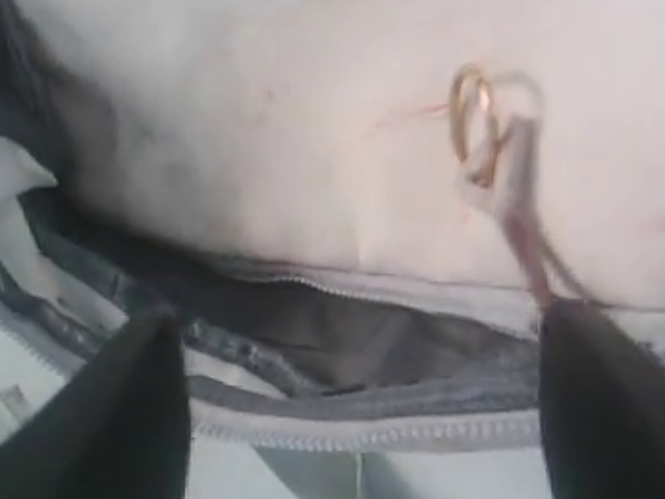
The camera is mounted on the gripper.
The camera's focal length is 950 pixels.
Which of the point at <656, 476> and the point at <155, 419> is the camera farther from?
It's the point at <155, 419>.
Which of the point at <162, 388> and the point at <411, 457> is the camera farther from?
It's the point at <411, 457>.
Say the depth of the point at <120, 411>.
Looks like 3.8 in.
How long would a straight line from the point at <29, 480> to the point at <120, 411> be?
The distance is about 0.6 in.
Estimate, in the real 3D scene, the distance from the point at <155, 419> to the point at <411, 457>.
About 9.5 in, straight-line.
What is the distance between the camera and the point at <604, 361>?
It's 3.9 in away.
dist the point at <656, 476> to the point at <162, 388>?
2.1 in
camera to the point at <29, 480> distance pls
3.3 in.
